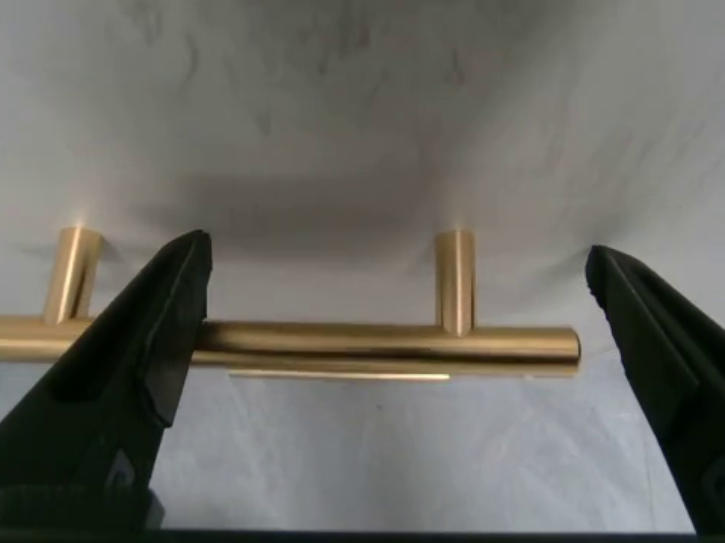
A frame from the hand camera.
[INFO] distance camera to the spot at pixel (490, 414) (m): 0.48
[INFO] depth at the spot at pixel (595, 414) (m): 0.48
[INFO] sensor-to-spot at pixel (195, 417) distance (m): 0.49
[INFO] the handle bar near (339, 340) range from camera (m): 0.12
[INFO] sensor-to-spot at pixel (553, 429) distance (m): 0.48
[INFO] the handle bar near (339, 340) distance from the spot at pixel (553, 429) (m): 0.43
